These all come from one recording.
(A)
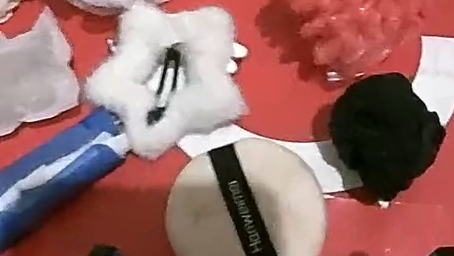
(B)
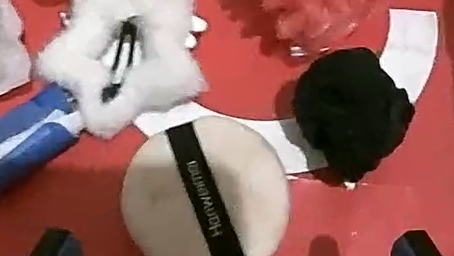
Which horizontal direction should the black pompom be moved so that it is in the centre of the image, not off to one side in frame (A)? left
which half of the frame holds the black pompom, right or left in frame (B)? right
